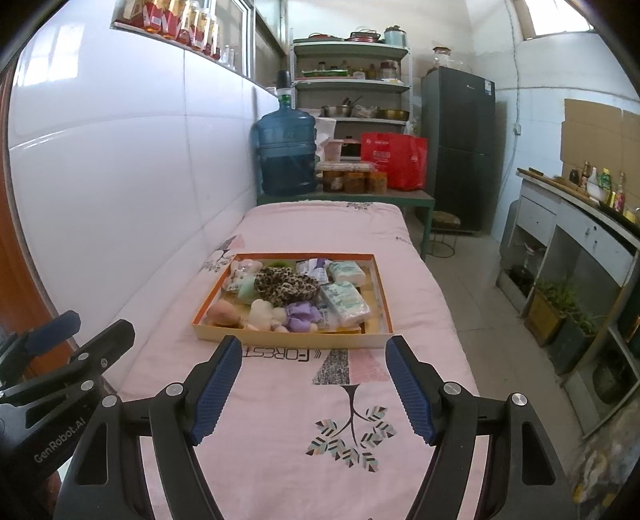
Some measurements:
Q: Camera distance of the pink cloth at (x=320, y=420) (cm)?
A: approximately 24.8 cm
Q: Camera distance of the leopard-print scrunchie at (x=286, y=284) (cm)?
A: approximately 36.8 cm
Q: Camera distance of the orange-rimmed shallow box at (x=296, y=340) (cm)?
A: approximately 33.2 cm
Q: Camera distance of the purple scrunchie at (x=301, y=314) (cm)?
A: approximately 34.8 cm
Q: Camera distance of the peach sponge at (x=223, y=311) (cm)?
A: approximately 36.1 cm
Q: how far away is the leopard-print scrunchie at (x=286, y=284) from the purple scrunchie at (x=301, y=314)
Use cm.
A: approximately 5.2 cm
